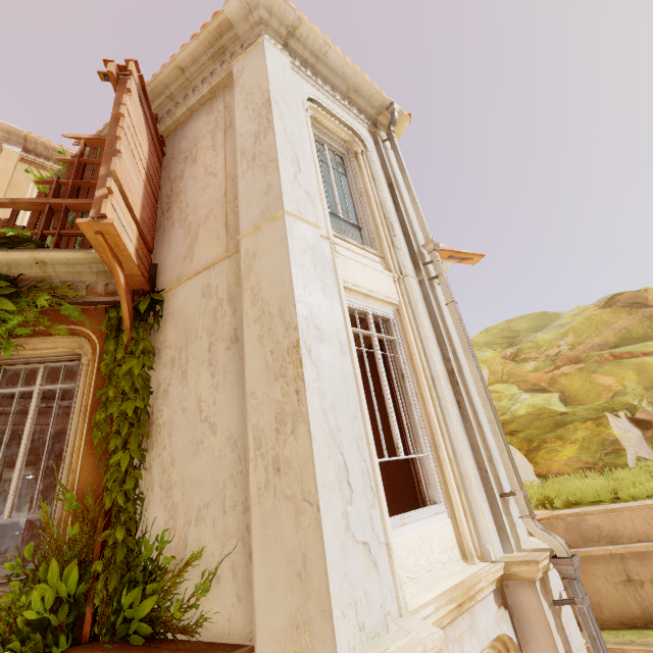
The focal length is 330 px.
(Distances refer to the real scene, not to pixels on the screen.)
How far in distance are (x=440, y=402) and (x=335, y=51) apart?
6556 mm

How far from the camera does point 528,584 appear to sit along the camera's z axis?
3525 millimetres

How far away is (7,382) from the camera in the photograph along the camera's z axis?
22.1ft

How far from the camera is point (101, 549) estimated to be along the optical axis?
347 cm

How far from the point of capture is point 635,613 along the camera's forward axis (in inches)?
197

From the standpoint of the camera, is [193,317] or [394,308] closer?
[193,317]

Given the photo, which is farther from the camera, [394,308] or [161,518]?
[394,308]

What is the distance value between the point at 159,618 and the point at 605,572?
6583 mm

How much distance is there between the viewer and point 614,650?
4.55 meters

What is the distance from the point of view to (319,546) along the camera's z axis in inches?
92.4

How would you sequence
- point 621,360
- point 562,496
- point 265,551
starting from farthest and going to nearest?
1. point 621,360
2. point 562,496
3. point 265,551

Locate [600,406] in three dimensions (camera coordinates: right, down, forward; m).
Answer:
(8.39, 2.45, 10.00)

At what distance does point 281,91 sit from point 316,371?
176 inches

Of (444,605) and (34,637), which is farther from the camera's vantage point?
(34,637)

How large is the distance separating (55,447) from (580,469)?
17207 mm

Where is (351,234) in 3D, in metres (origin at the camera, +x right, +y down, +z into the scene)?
(0.43, -1.59, 5.61)

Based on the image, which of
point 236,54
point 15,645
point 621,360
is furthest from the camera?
point 621,360

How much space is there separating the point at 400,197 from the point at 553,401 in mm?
12382

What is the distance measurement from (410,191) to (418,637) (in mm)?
6266

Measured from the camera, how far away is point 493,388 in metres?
16.1

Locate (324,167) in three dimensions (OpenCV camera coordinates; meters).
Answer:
(-0.03, -2.93, 6.02)

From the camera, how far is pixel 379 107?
7133 millimetres

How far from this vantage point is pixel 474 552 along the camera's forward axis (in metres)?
3.70
